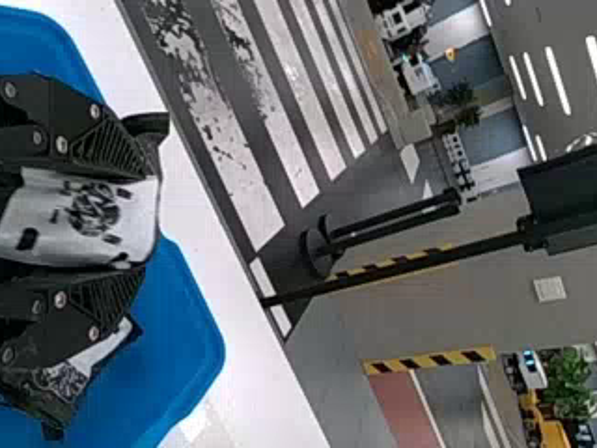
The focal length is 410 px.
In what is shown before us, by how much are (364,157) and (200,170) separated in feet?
9.72

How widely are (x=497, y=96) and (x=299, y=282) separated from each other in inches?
382.01

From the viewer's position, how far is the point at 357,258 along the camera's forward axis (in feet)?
8.94

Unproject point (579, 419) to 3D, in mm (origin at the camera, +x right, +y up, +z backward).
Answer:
(6081, -4245, -9122)

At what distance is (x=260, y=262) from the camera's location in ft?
6.65

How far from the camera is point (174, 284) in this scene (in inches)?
13.18

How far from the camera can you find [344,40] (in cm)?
542.3

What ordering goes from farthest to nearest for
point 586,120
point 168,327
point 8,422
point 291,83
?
point 586,120 > point 291,83 > point 168,327 > point 8,422

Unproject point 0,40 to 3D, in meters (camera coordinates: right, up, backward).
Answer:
(-0.217, 0.134, -0.277)

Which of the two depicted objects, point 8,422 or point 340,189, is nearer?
point 8,422

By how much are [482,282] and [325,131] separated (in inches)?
74.93

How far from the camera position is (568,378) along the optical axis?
9174 mm

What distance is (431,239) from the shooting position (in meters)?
2.48

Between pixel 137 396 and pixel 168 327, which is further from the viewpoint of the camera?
pixel 168 327

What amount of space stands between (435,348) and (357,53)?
4.74 meters

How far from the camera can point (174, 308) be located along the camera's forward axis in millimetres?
340

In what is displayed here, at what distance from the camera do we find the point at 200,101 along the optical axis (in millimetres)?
1977

